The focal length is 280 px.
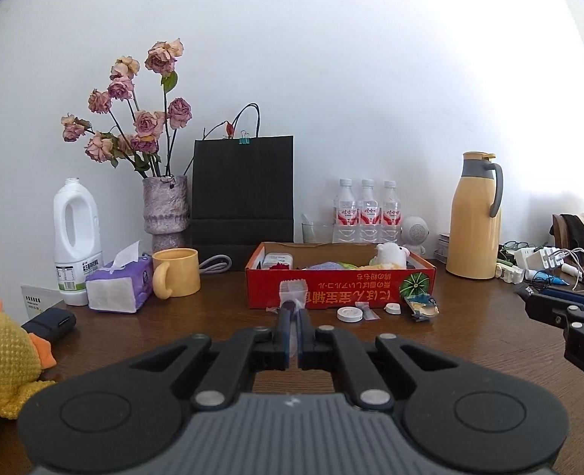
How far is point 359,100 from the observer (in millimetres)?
736

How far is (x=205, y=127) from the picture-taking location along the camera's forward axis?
747 millimetres

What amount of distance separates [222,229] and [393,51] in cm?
74.8

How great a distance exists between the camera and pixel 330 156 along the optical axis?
76.4 centimetres

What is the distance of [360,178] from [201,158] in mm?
434

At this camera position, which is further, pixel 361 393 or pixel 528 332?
pixel 528 332

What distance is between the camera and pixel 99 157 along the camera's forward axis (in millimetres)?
532

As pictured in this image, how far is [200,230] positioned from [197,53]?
0.56 metres

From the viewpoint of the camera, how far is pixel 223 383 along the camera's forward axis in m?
0.06

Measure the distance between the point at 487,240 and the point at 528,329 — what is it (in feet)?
0.95

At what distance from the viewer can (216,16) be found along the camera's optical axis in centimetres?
68.3

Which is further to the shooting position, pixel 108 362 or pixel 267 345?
pixel 108 362

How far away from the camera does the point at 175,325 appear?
39.5 centimetres

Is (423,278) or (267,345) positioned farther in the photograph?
(423,278)

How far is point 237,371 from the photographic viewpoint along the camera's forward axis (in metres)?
0.07

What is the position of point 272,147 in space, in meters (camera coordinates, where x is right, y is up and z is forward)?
(-0.046, 0.217, 0.653)

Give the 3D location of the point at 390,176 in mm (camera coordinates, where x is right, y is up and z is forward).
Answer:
(284, 177, 773)
